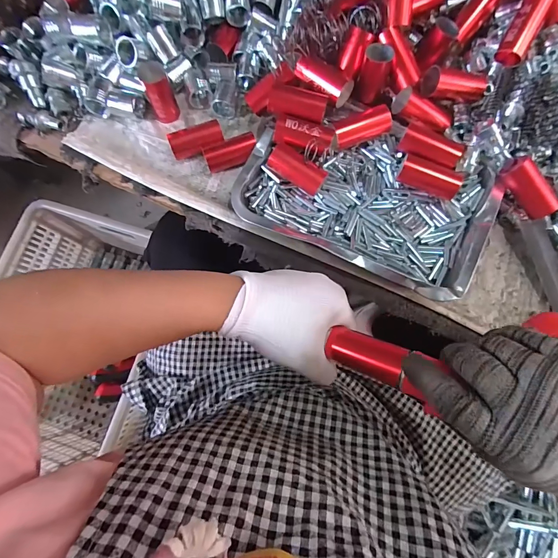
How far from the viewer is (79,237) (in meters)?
0.912

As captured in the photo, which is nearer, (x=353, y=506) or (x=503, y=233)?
(x=353, y=506)

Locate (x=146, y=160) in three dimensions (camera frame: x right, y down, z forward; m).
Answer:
(-0.156, -0.140, 0.397)

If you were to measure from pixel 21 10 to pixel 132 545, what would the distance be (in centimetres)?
56.3

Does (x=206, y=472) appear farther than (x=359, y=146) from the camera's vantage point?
No

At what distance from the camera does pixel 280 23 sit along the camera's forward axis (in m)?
0.413

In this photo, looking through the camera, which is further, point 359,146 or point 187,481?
point 359,146

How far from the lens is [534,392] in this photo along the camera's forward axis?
0.185m

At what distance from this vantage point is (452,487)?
44.3cm

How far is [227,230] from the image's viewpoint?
38.1cm

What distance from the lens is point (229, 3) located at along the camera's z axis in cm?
39.8

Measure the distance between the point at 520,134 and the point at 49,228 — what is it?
91.2 centimetres

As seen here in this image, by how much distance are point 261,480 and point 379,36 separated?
0.427m

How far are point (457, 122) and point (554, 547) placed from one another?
32.93 inches

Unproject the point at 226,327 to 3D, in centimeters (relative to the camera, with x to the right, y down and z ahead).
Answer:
(-3.8, 3.6, 24.8)

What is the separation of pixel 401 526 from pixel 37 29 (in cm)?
61.1

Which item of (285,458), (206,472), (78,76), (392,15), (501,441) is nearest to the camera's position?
(501,441)

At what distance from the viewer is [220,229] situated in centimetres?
38.5

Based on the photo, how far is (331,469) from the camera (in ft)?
0.780

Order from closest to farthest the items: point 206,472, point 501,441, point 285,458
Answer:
point 501,441, point 206,472, point 285,458

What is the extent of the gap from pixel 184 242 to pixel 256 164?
9.06 inches

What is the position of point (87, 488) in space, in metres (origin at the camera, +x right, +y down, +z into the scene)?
(-0.108, 0.118, 0.190)

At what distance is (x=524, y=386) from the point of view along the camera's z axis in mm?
189
